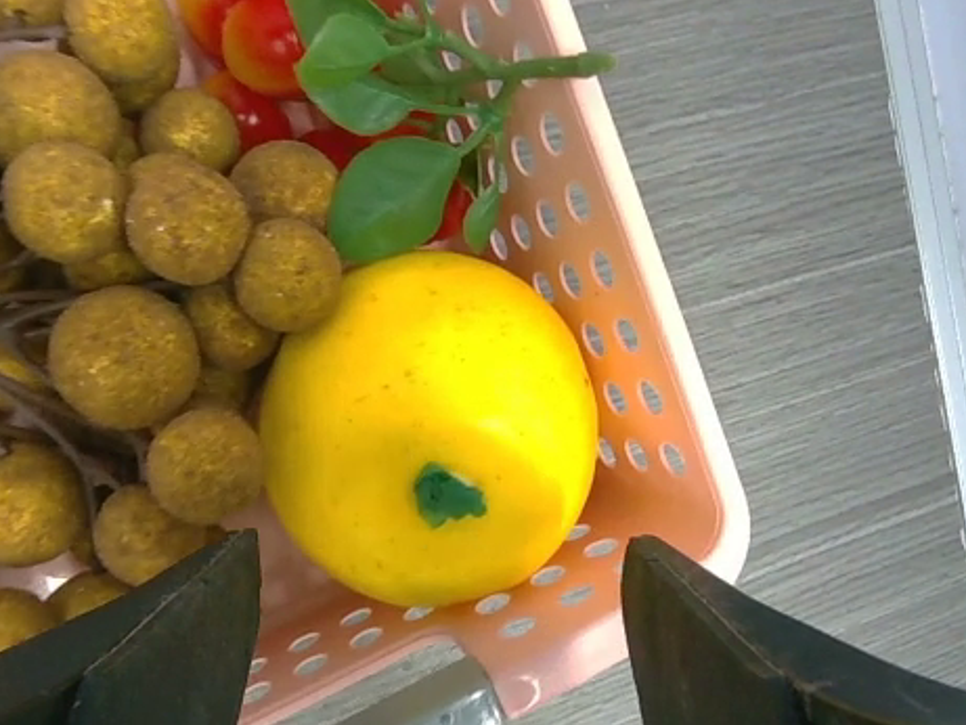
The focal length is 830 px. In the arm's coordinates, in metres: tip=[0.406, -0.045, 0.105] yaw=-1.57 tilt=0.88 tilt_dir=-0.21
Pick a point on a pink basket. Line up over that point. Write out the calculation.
Pink basket: pixel (575, 233)
Where the gripper would land: (417, 540)
Offset right in the picture ≈ 0.034 m
Offset up in the picture ≈ 0.064 m
Picture right, in the arm's axes = (cos(yaw), sin(yaw)) = (cos(-1.57), sin(-1.57)) = (0.001, -1.000)
Picture up, in the arm's axes = (-sin(yaw), cos(yaw)) = (1.000, 0.001)
Move = offset right × picture right + offset up × picture up = 0.034 × (0.001, -1.000) + 0.064 × (1.000, 0.001) = (0.064, -0.034) m
New position = tip + move = (0.406, -0.045) + (0.064, -0.034) = (0.470, -0.079) m
Distance to move = √(0.064² + (-0.034)²) = 0.072 m
Lined up before moving (within 0.02 m)? 0.072 ≥ 0.02, so no
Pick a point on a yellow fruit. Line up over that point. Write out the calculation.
Yellow fruit: pixel (430, 455)
Where the gripper would land: (417, 540)
Offset right in the picture ≈ 0.001 m
Offset up in the picture ≈ 0.017 m
Picture right, in the arm's axes = (cos(yaw), sin(yaw)) = (cos(-1.57), sin(-1.57)) = (0.001, -1.000)
Picture up, in the arm's axes = (-sin(yaw), cos(yaw)) = (1.000, 0.001)
Move = offset right × picture right + offset up × picture up = 0.001 × (0.001, -1.000) + 0.017 × (1.000, 0.001) = (0.017, -0.001) m
New position = tip + move = (0.406, -0.045) + (0.017, -0.001) = (0.423, -0.046) m
Distance to move = √(0.017² + (-0.001)²) = 0.017 m
Lined up before moving (within 0.02 m)? 0.017 < 0.02, so yes
